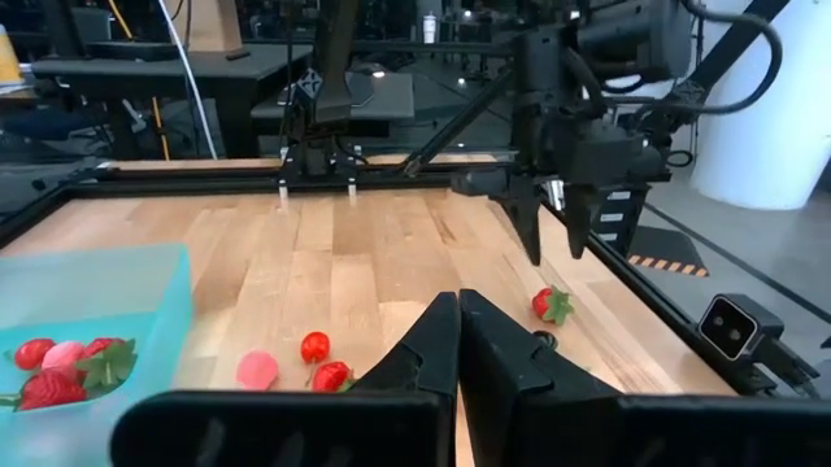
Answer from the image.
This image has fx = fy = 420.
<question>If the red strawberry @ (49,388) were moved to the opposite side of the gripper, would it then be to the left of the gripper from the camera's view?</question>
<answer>no</answer>
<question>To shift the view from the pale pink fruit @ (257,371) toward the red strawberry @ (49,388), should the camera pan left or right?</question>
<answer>left</answer>
